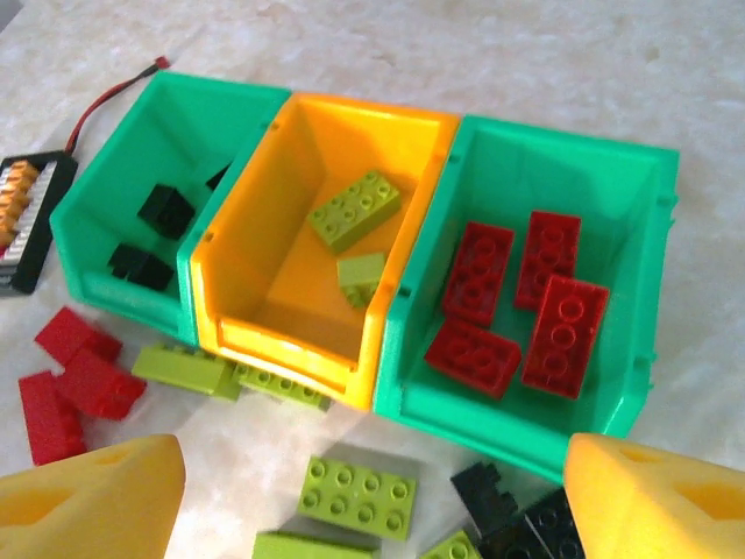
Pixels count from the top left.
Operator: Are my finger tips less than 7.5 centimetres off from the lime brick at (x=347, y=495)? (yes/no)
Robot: No.
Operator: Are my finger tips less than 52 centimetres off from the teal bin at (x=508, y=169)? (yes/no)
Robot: Yes.
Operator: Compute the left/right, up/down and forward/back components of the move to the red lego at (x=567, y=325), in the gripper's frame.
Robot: Right by 10.9 centimetres, then down by 6.0 centimetres, then forward by 15.1 centimetres.
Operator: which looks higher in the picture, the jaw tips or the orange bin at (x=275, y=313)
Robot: The orange bin at (x=275, y=313).
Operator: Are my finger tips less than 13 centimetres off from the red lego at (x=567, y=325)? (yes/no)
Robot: No.
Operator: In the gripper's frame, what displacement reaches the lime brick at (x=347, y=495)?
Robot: Left by 1.4 centimetres, then down by 14.5 centimetres, then forward by 11.0 centimetres.
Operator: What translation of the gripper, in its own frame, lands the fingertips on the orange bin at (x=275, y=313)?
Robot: Left by 6.9 centimetres, then down by 8.9 centimetres, then forward by 21.7 centimetres.
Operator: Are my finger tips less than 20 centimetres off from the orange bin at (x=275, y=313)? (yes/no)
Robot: No.
